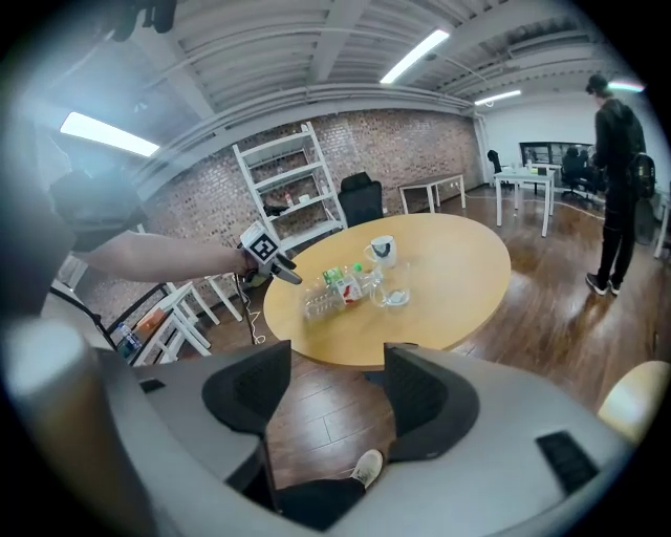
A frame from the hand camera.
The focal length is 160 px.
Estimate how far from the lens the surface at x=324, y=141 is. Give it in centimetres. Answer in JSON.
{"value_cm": 228}
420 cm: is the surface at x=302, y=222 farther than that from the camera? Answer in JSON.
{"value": false}
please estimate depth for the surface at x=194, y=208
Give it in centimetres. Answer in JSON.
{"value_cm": 195}
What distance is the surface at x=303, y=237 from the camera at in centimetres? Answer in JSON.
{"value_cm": 208}
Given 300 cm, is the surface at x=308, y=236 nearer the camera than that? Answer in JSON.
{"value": true}
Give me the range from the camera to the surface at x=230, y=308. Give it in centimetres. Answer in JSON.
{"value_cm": 180}
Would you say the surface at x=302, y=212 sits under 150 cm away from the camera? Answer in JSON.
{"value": false}
